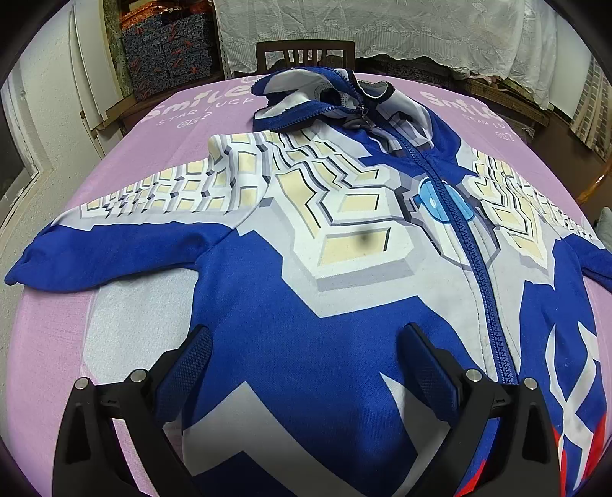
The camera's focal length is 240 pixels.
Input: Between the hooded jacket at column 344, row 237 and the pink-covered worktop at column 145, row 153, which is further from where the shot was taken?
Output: pink-covered worktop
